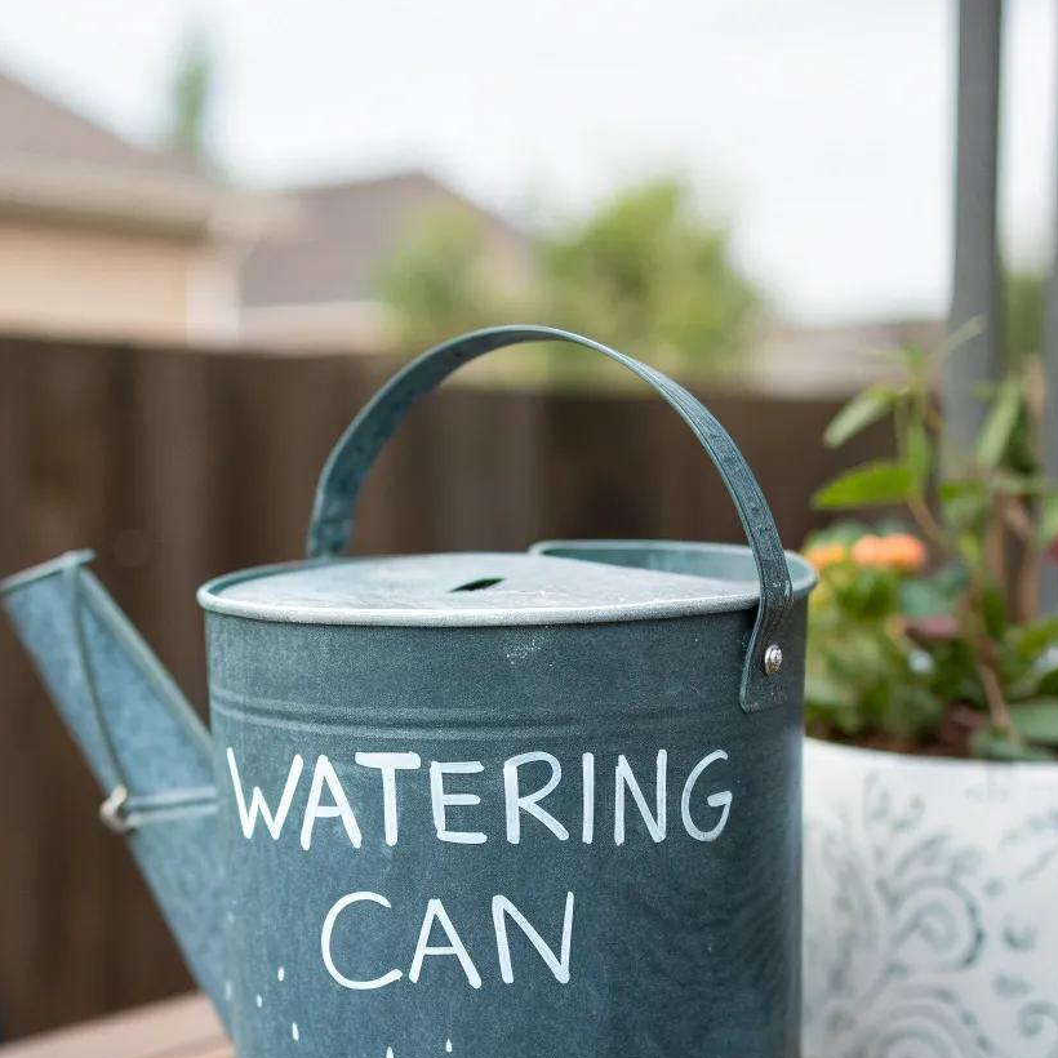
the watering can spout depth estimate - 91 centimetres
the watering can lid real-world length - 17 centimetres
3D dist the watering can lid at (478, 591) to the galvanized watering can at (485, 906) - 10 centimetres
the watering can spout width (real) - 4 centimetres
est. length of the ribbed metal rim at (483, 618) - 17 centimetres
